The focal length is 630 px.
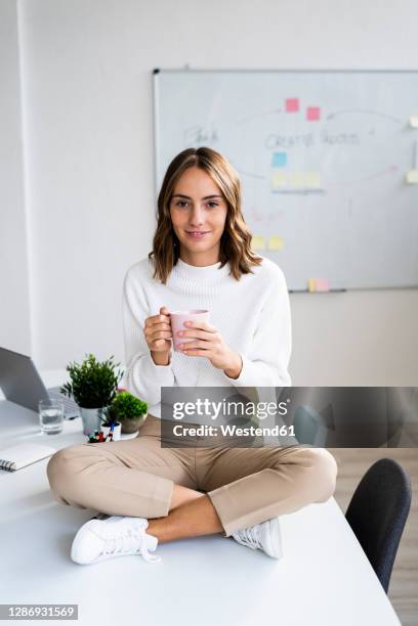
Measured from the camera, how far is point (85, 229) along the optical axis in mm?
3326

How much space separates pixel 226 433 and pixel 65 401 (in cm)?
54

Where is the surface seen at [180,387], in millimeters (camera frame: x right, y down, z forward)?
(-73, 193, 1647)

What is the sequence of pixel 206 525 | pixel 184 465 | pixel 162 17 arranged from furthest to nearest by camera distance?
pixel 162 17, pixel 184 465, pixel 206 525

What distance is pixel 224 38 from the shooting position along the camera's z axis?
3.19 meters

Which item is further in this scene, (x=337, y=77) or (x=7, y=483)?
(x=337, y=77)

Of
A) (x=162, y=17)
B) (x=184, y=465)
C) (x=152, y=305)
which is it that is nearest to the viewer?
(x=184, y=465)

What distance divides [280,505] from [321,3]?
2781 millimetres

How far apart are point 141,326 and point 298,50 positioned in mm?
2121

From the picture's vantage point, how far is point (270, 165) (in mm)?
3322

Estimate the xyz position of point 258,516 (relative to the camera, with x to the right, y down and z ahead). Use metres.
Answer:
(0.10, 0.39, 1.23)

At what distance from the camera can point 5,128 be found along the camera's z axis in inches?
125

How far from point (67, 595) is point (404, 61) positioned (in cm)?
312

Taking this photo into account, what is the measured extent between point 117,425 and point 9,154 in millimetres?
2083

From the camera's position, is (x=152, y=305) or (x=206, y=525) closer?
(x=206, y=525)

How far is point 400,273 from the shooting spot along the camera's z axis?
3.46 meters

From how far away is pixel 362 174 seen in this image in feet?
11.0

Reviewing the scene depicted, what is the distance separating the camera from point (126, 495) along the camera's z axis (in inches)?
50.1

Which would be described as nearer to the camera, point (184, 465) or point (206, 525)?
point (206, 525)

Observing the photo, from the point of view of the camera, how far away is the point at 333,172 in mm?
3340

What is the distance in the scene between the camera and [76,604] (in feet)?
3.24

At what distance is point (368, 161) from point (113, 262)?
4.76 ft

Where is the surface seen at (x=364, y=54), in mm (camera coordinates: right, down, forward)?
(797, -1328, 3256)
